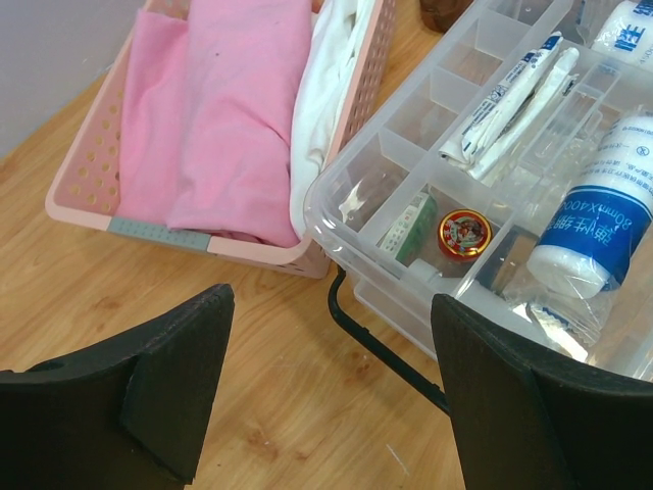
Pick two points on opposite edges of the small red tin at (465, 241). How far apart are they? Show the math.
True size ~ 2.5 cm
Endpoints: (465, 209), (465, 260)
Size in pixels = 260 - 209 = 51 px
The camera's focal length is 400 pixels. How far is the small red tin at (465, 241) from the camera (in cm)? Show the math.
Distance = focal length * true size / size in pixels = 400 * 2.5 / 51 = 19.6 cm
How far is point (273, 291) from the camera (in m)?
0.319
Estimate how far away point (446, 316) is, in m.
0.129
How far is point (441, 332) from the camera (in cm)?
13.5
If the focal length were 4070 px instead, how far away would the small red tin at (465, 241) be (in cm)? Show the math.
Distance = focal length * true size / size in pixels = 4070 * 2.5 / 51 = 199.5 cm
